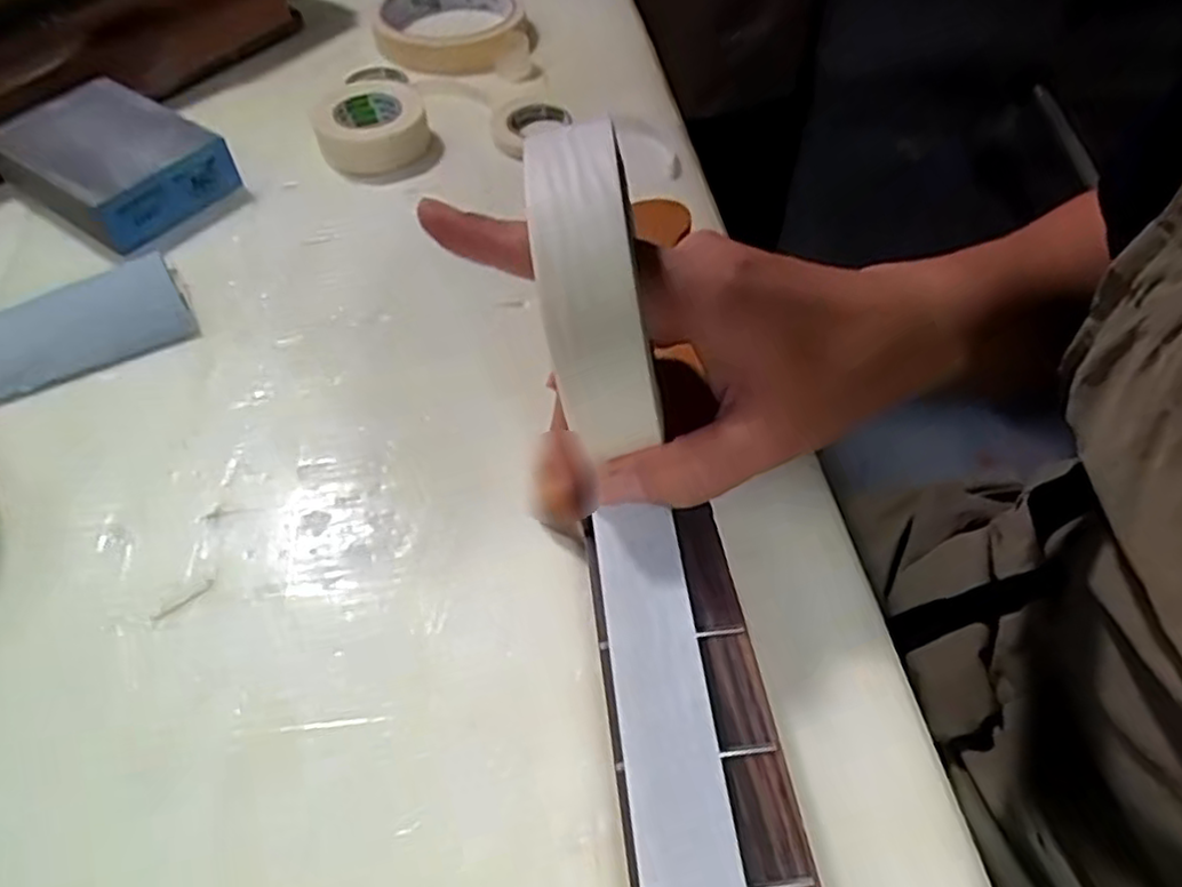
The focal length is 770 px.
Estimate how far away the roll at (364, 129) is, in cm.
40.1
